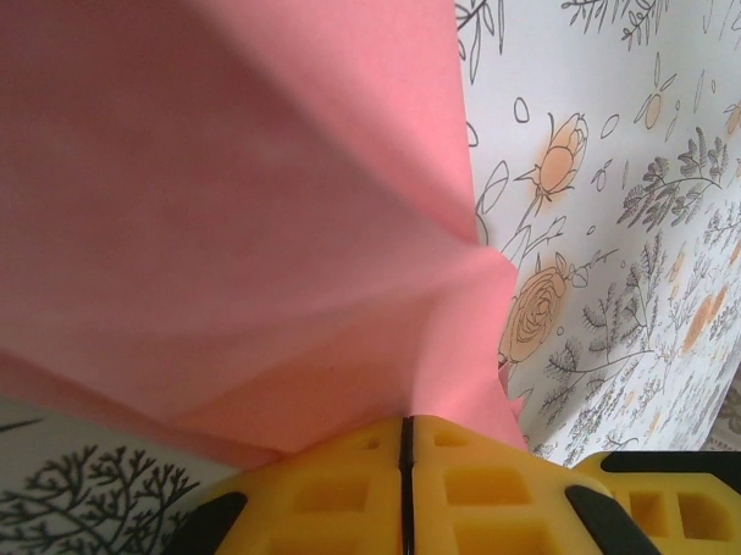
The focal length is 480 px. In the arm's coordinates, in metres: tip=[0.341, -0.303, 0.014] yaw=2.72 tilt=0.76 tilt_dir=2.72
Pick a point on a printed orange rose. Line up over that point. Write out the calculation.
Printed orange rose: pixel (538, 301)
Spot straight below the gripper: (401, 435)
Error right in the image ≈ 0.049 m
Error up in the image ≈ 0.011 m
Image right, in the arm's axes = (cos(yaw), sin(yaw)) = (cos(2.72), sin(2.72)) = (-0.912, 0.409)
Image up, in the arm's axes = (-sin(yaw), cos(yaw)) = (-0.409, -0.912)
Move = error right × image right + error up × image up = 0.049 × (-0.912, 0.409) + 0.011 × (-0.409, -0.912) = (-0.049, 0.010) m
Goal = tip + move = (0.341, -0.303) + (-0.049, 0.010) = (0.292, -0.293) m
Length of the move = √((-0.049)² + 0.010²) = 0.050 m
Lined up before moving (within 0.02 m)? 0.050 ≥ 0.02, so no
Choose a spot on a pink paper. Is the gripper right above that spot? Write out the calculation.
Pink paper: pixel (248, 275)
Spot straight below the gripper: (401, 435)
Error right in the image ≈ -0.026 m
Error up in the image ≈ 0.046 m
Image right, in the arm's axes = (cos(yaw), sin(yaw)) = (cos(2.72), sin(2.72)) = (-0.912, 0.409)
Image up, in the arm's axes = (-sin(yaw), cos(yaw)) = (-0.409, -0.912)
Move = error right × image right + error up × image up = -0.026 × (-0.912, 0.409) + 0.046 × (-0.409, -0.912) = (0.005, -0.053) m
Goal = tip + move = (0.341, -0.303) + (0.005, -0.053) = (0.346, -0.356) m
Length of the move = √(0.005² + (-0.053)²) = 0.053 m
Lined up (within 0.02 m)? 0.053 ≥ 0.02, so no
